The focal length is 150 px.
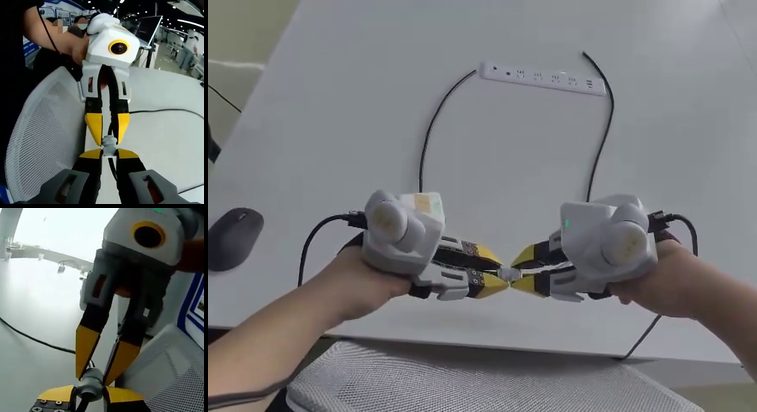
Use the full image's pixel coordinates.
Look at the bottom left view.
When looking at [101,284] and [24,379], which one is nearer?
[101,284]

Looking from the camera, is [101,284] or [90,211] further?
[90,211]

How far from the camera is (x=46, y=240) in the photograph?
2513mm

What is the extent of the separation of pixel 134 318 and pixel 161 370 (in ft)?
0.62

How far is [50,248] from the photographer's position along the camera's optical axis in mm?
2545

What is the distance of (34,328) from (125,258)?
1.060 feet

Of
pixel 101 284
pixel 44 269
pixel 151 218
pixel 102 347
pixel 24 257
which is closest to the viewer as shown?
pixel 151 218

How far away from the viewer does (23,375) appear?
0.728ft

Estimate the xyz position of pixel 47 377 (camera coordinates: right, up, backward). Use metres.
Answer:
(-0.100, -0.125, -0.242)

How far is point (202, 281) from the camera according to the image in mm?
1681

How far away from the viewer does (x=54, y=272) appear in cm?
122.7

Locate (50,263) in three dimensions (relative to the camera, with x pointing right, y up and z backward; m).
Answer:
(-0.636, 0.589, -1.719)

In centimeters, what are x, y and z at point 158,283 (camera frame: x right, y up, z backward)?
(6.1, 2.9, -15.0)

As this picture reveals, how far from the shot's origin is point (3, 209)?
231.7cm

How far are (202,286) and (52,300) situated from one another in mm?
1938

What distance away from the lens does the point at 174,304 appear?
7.264 feet

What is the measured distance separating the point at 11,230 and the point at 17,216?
345mm

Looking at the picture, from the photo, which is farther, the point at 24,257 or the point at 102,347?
the point at 24,257

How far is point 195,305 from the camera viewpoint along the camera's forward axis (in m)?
1.74

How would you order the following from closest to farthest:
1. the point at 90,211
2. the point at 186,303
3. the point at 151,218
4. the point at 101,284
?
the point at 151,218 < the point at 101,284 < the point at 186,303 < the point at 90,211

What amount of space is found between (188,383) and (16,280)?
836 millimetres

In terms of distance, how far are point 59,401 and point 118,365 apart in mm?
65

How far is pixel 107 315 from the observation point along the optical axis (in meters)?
0.14
